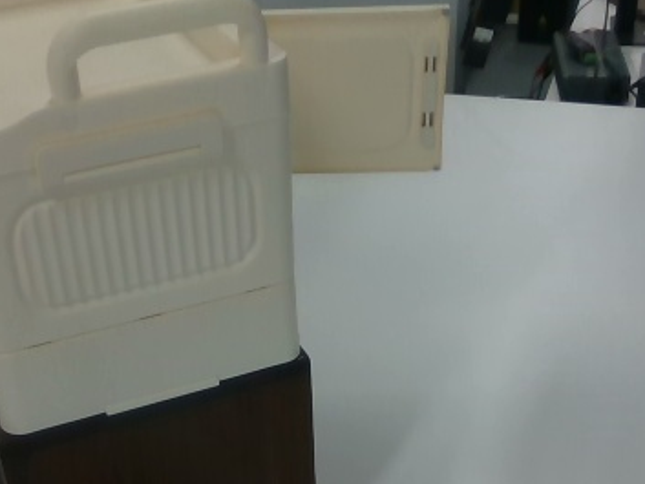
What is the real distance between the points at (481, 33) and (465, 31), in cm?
7.6
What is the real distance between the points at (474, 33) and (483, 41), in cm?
1.1
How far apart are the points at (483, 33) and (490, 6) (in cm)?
7.7
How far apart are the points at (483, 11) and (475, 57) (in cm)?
4.9
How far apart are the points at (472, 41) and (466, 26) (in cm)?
6.7
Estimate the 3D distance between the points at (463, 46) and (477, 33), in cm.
8.0
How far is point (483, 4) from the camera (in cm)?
98.5
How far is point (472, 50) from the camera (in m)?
1.026
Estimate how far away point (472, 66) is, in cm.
104.0
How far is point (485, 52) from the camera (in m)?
1.025
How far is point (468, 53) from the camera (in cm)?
103.5
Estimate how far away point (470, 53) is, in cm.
102.8
